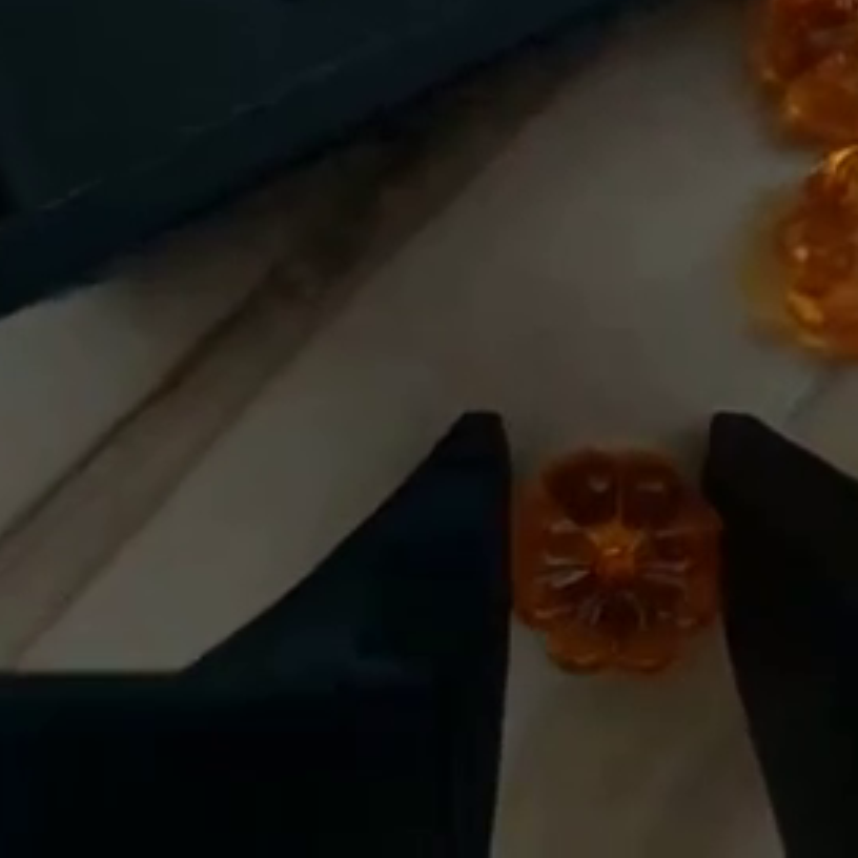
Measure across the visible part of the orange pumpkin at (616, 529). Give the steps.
Actual size ≈ 2.1 cm
Edge pixels: (616, 452), (616, 670)
Apparent size = 670 - 452 = 218 px
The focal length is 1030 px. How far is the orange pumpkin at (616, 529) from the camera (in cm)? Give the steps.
Depth = focal length · actual size / apparent size = 1030 · 2.1 / 218 = 9.9 cm
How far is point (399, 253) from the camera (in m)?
0.106
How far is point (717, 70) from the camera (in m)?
0.107
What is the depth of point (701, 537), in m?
0.098
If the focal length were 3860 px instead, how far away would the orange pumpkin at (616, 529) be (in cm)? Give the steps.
Depth = focal length · actual size / apparent size = 3860 · 2.1 / 218 = 37.2 cm
